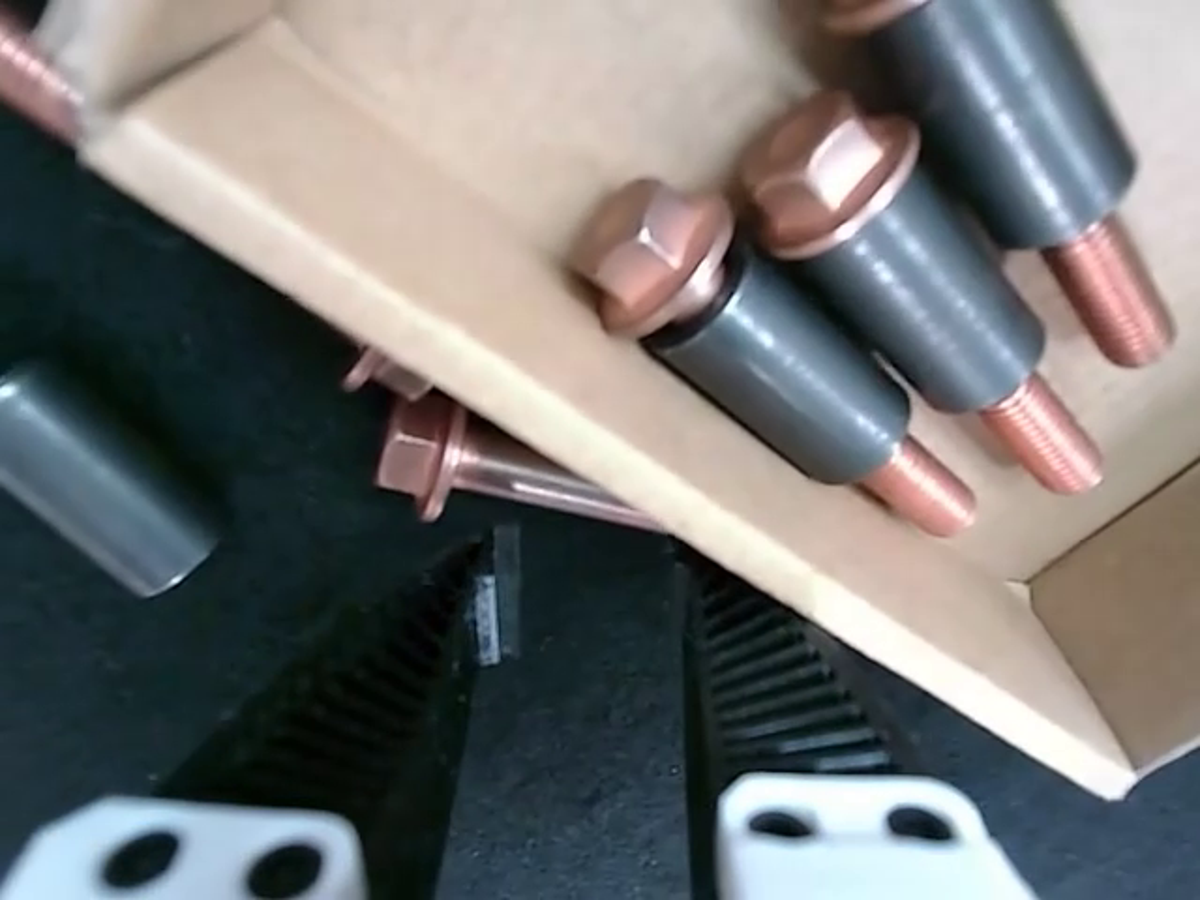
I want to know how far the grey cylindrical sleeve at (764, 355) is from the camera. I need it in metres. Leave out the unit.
0.112
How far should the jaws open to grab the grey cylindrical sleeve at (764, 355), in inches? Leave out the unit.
0.7
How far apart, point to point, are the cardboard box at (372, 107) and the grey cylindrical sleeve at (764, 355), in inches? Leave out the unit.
2.4
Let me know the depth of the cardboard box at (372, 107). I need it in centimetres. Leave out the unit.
11.0
